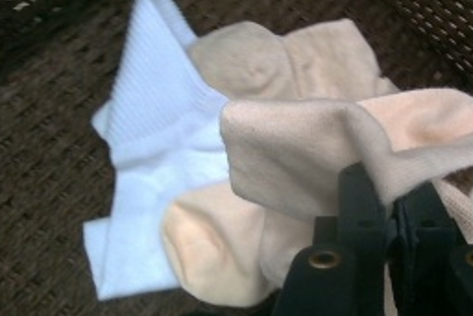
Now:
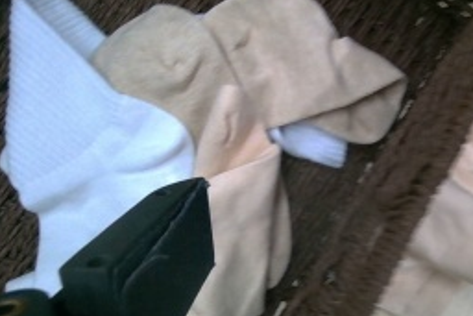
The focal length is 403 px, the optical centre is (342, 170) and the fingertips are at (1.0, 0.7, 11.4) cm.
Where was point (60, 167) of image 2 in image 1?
[148, 136]
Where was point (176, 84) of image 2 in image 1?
[254, 87]
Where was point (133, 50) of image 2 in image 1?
[226, 55]
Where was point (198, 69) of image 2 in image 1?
[273, 80]
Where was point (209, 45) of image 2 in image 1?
[285, 62]
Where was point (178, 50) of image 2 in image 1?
[261, 62]
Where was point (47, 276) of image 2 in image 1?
[120, 223]
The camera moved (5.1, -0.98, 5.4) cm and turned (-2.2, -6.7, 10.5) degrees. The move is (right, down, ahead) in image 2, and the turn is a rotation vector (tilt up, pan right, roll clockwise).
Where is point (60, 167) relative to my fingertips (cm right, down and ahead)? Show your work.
Same point in image 1: (148, 136)
Lens distortion: small
Without the rotation = (148, 136) rotated by (2.2, 6.7, -10.5) degrees = (198, 153)
Disparity in x = 198 - 60 = 138 px
Pixels from centre = 198 - 342 = -144 px
Depth = (focal length * move right - pixels from centre * move ahead) / disparity = (403 * 5.1 - (-144) * 5.4) / 138 = (2055.3 - (-777.6)) / 138 = 2832.9 / 138 = 20.5 cm
Right of the camera ~ -14.5 cm
Down from the camera ~ -0.2 cm
From the fingertips = (right, down, depth) - fingertips = (-14.5, -0.2, 20.5) - (1.0, 0.7, 11.4) = (-15.5, -0.9, 9.1) cm
Would the fingertips close on that exact spot? no
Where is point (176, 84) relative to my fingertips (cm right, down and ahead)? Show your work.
Same point in image 1: (254, 87)
Lens distortion: small
Without the rotation = (254, 87) rotated by (2.2, 6.7, -10.5) degrees = (287, 86)
Disparity in x = 287 - 176 = 111 px
Pixels from centre = 287 - 342 = -55 px
Depth = (focal length * move right - pixels from centre * move ahead) / disparity = (403 * 5.1 - (-55) * 5.4) / 111 = (2055.3 - (-297)) / 111 = 2352.3 / 111 = 21.2 cm
Right of the camera = (x - centre x) * depth / focal length = (176 - 342) * 21.2 / 403 = -8.7 cm
Down from the camera = (y - centre y) * depth / focal length = (84 - 170) * 21.2 / 403 = -4.5 cm
From the fingertips = (right, down, depth) - fingertips = (-8.7, -4.5, 21.2) - (1.0, 0.7, 11.4) = (-9.7, -5.2, 9.8) cm
Would the fingertips close on that exact spot? no
